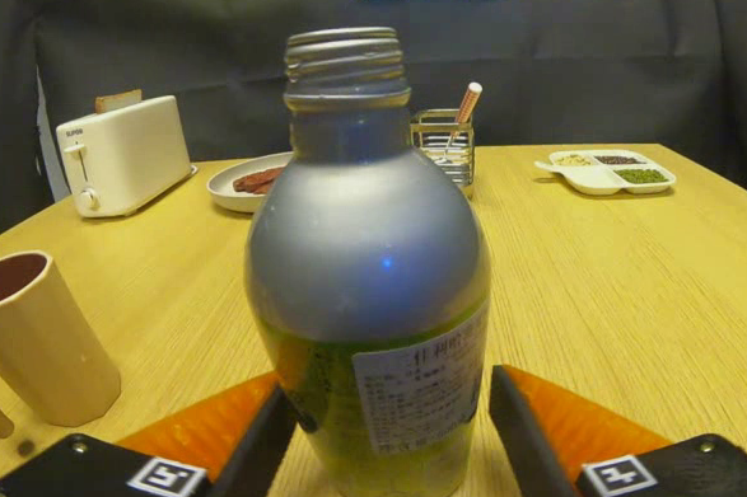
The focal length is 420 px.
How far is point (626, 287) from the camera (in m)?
0.27
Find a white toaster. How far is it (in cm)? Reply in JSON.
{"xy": [126, 154], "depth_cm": 51.6}
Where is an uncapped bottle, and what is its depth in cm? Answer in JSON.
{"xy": [367, 285], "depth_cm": 8.3}
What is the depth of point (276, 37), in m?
0.73
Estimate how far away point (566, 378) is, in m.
0.20
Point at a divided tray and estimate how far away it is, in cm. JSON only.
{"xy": [608, 172], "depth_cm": 44.5}
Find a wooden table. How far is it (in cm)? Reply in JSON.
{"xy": [694, 298], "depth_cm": 23.9}
